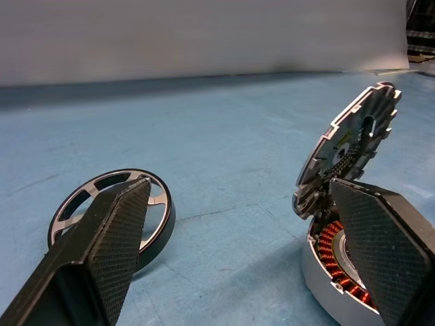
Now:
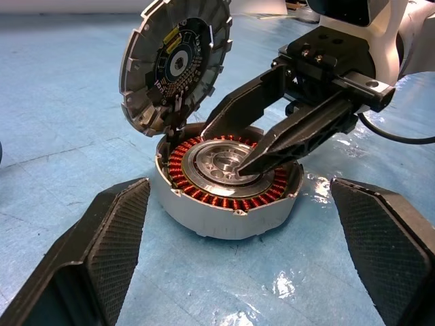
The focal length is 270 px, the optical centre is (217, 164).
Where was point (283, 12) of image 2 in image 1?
[404, 66]
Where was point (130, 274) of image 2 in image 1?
on the gripper
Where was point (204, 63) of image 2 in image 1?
[361, 150]
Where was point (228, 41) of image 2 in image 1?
[387, 129]
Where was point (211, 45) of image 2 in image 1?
[370, 134]
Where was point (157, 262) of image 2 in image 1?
out of view
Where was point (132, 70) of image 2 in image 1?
[314, 168]
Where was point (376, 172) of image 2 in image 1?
out of view
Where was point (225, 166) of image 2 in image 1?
hidden
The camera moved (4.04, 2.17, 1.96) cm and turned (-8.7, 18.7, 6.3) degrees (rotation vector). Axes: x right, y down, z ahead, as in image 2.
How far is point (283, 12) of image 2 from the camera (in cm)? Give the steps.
In image 1: (404, 66)
Lens distortion: small
With the camera's turn undone = (404, 66) rotated by (8.7, -18.7, -6.3) degrees = (290, 21)
Parallax in y = 21 − 12 = 9 px, too small to triangulate
Depth by eye ≈ 103.8 cm
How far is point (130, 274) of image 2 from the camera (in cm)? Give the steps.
In image 1: it moves with the camera, so can't triangulate
Depth by eye ≈ 8.4 cm
